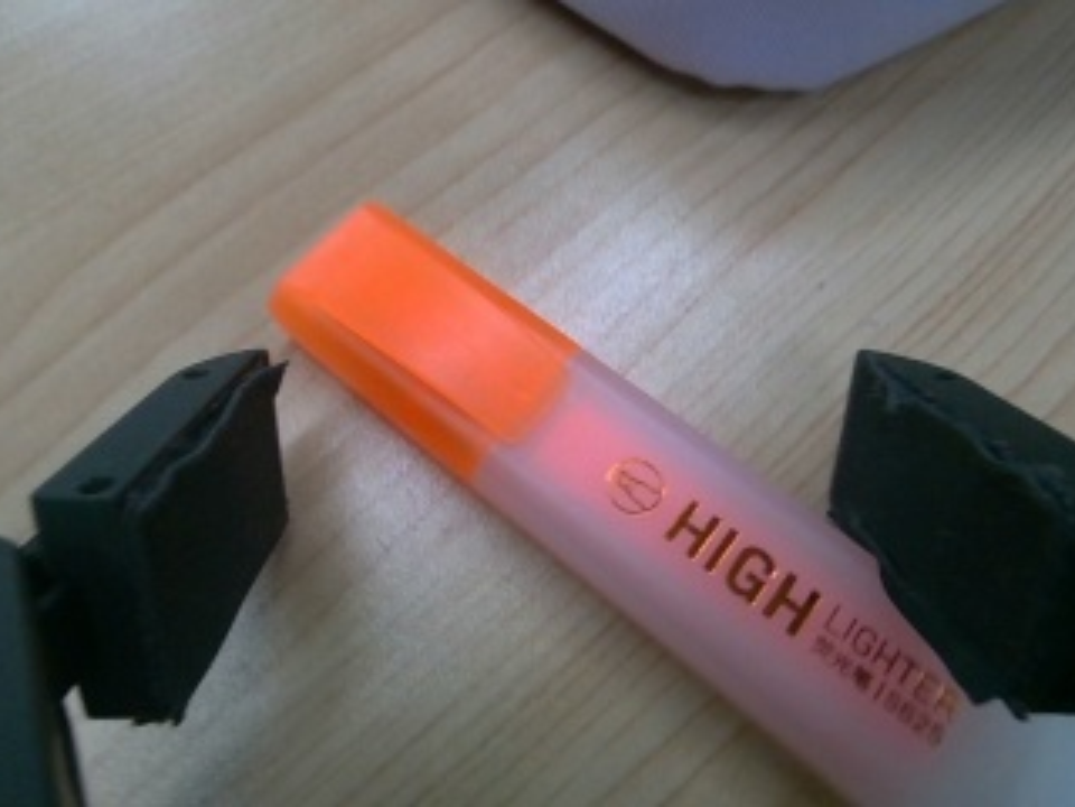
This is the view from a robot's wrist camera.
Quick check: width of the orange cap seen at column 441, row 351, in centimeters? 2.4 cm
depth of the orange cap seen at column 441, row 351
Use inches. 3.8 in
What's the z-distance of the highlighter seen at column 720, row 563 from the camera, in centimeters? 8.7 cm
